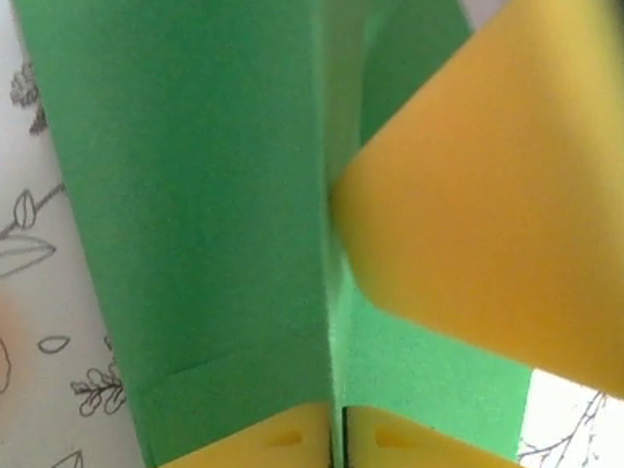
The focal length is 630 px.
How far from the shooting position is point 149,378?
0.374ft

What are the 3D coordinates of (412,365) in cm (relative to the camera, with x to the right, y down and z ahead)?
(2.0, 2.6, 12.8)

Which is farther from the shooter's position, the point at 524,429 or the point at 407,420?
the point at 524,429

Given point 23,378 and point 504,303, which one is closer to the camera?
point 504,303

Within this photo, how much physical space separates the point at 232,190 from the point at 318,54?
35 mm

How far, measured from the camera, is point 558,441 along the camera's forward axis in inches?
6.13

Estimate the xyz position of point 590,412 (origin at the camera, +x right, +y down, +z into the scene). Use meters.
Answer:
(0.072, 0.046, 0.162)

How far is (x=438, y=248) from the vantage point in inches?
2.47

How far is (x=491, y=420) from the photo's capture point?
0.134m

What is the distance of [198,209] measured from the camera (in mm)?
120

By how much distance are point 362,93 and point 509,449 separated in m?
0.085

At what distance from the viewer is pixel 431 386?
129 mm

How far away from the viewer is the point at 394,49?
0.479 feet

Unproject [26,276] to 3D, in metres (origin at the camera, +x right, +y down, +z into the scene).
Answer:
(-0.047, 0.007, 0.106)

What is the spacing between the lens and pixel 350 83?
5.54 inches

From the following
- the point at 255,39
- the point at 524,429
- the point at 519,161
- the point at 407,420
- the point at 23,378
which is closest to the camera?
the point at 519,161

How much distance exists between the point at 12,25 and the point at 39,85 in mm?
11

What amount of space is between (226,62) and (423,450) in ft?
0.272

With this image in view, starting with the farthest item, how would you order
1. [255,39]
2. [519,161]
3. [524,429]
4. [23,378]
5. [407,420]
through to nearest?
1. [524,429]
2. [255,39]
3. [23,378]
4. [407,420]
5. [519,161]

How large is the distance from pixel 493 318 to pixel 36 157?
84mm

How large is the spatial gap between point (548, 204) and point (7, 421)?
92mm

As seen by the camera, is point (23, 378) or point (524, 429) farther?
point (524, 429)

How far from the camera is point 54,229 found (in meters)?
0.108
